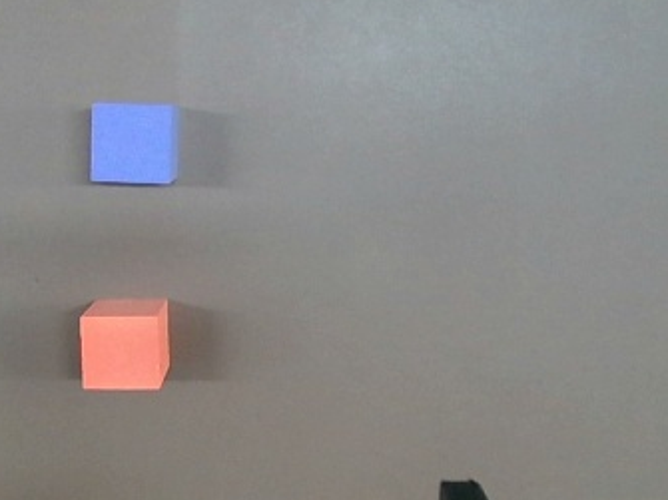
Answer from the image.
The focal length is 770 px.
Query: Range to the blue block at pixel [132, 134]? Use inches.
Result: 23.1
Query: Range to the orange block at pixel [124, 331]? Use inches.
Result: 23.9
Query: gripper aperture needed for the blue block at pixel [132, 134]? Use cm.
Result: 6.4
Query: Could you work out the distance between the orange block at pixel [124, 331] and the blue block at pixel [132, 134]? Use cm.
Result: 15.5
